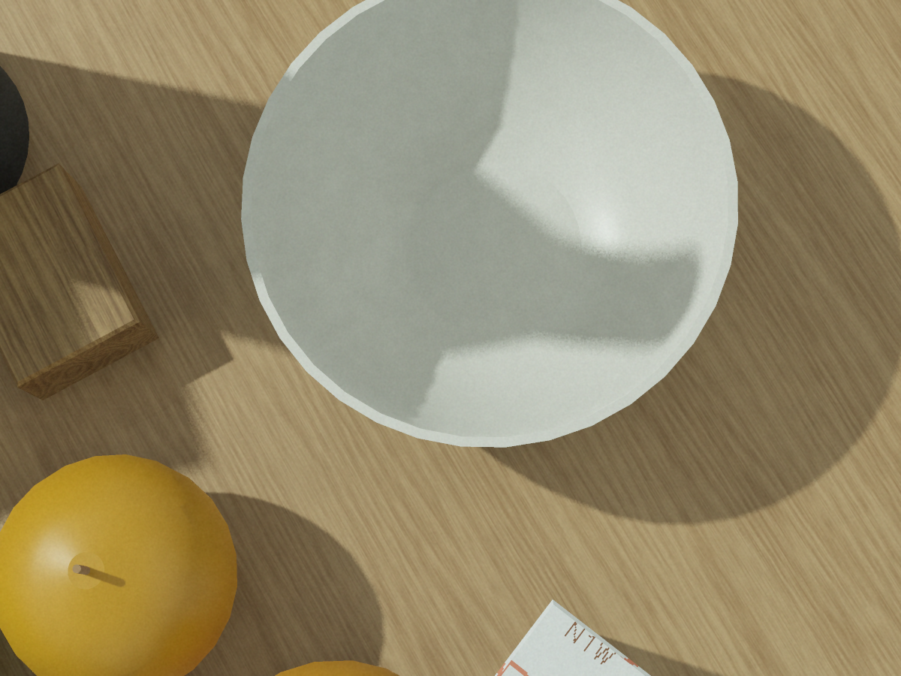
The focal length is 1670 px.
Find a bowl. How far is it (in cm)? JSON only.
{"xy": [489, 213], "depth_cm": 57.2}
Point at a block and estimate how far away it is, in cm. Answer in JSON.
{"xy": [61, 288], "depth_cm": 54.6}
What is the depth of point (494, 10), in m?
0.542
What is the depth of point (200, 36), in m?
0.593
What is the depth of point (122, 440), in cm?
56.8
